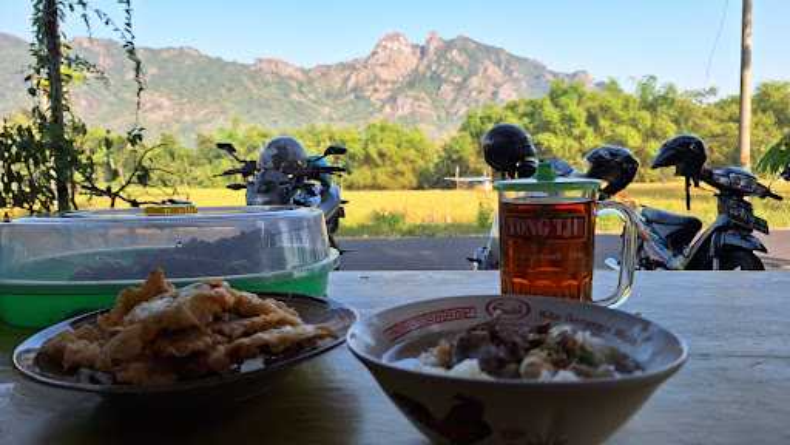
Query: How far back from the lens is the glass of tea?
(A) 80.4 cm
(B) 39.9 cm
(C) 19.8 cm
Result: A
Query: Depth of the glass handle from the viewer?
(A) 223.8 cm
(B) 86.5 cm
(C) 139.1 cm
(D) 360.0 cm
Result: B
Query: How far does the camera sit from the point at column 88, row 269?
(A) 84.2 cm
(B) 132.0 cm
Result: A
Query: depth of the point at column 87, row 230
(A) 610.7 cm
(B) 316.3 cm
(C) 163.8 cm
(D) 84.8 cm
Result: D
